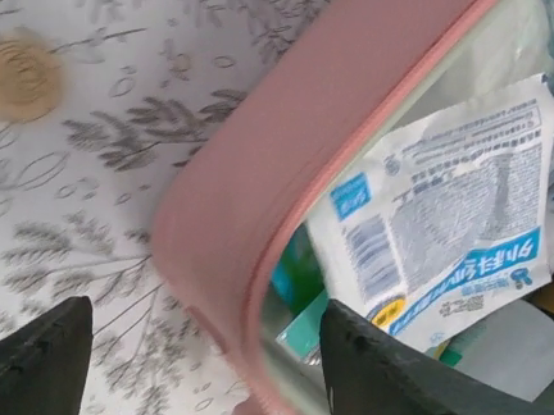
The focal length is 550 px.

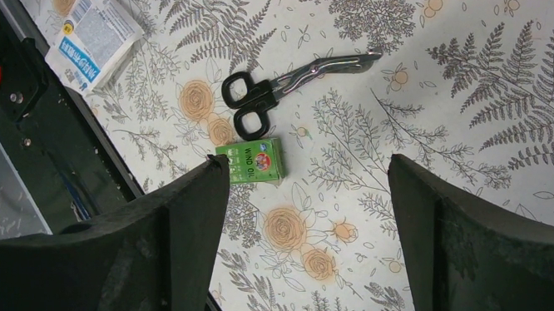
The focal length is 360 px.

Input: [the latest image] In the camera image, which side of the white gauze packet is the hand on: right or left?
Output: right
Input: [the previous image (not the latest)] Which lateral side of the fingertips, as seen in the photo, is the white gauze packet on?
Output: right
